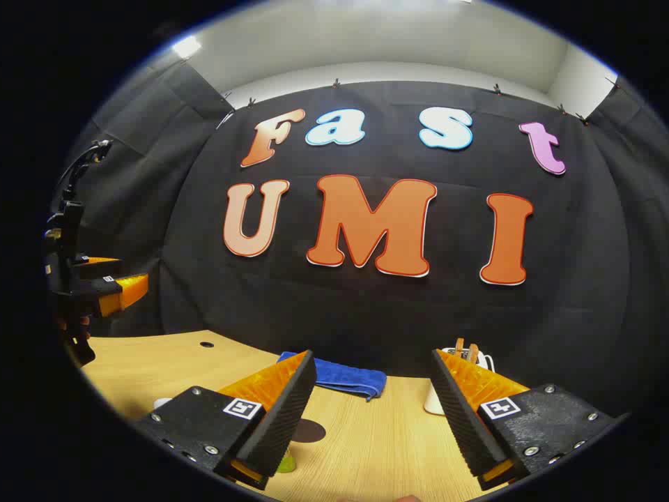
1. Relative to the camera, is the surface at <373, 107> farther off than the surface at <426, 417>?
yes
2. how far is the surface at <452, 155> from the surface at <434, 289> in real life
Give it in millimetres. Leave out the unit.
497
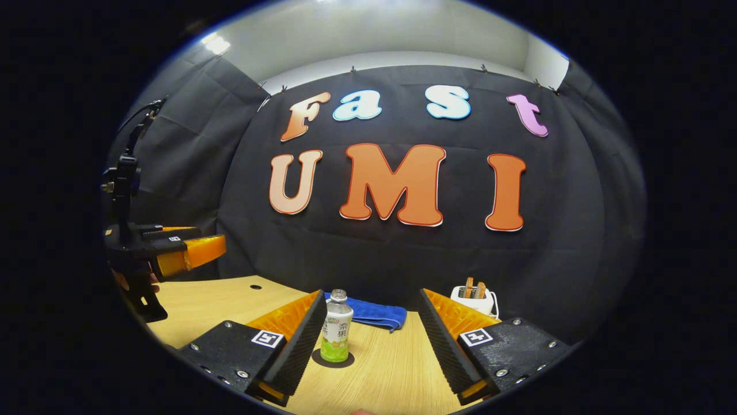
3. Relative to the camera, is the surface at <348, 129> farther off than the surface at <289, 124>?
no
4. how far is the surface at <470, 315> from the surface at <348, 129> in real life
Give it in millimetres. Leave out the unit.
829
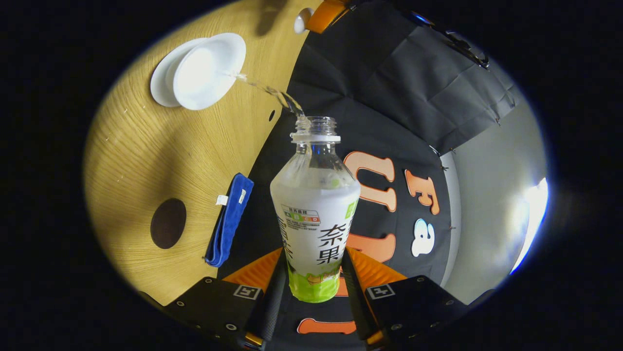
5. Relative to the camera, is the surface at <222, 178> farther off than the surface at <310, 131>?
yes
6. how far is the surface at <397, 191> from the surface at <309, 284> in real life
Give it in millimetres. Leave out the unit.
785
